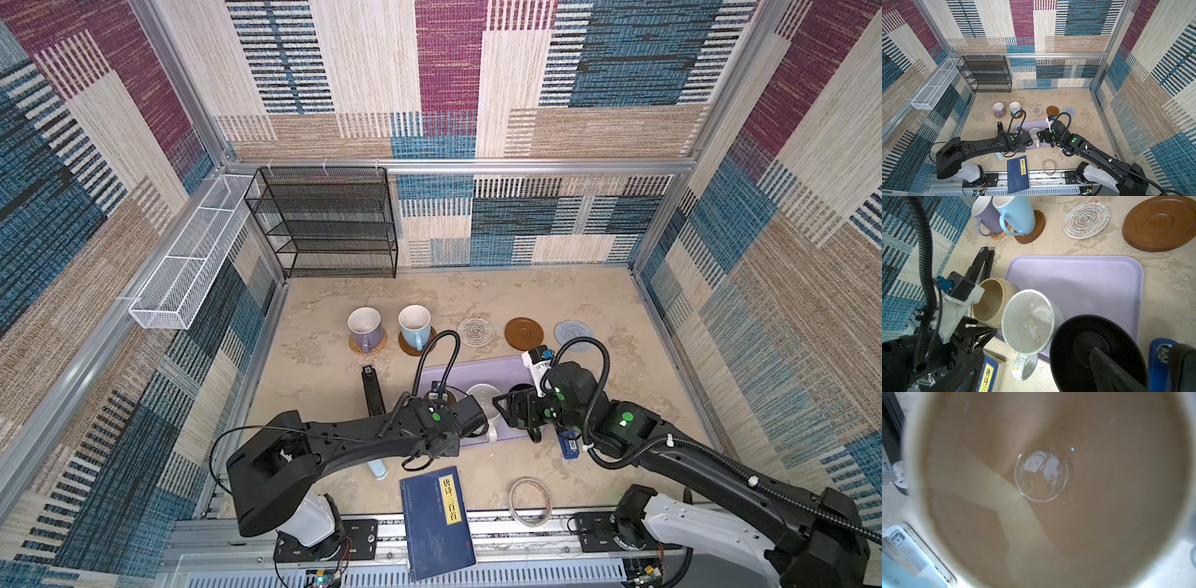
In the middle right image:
(1) What lateral offset do the fingertips have to make up to be aligned with the speckled white cup at column 1028, row 320?
Solution: 18 mm left.
(2) How far forward, along the gripper's axis, is the speckled white cup at column 1028, row 320 from the tips of the jaws?
Solution: 135 mm.
